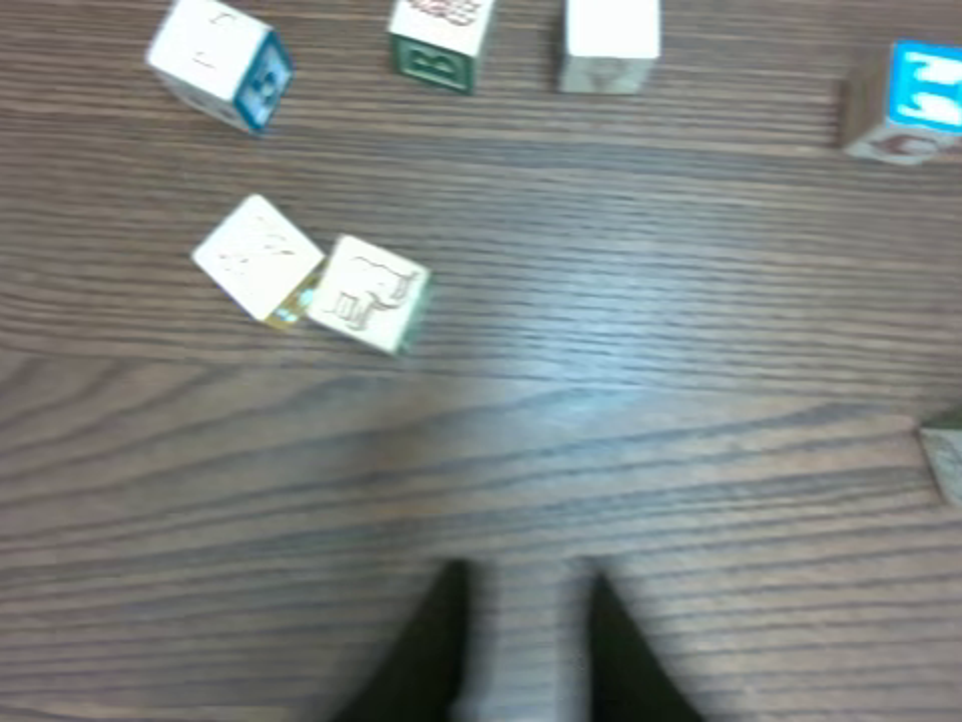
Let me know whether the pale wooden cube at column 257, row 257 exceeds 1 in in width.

yes

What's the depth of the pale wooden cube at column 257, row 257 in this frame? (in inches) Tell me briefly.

8.1 in, roughly.

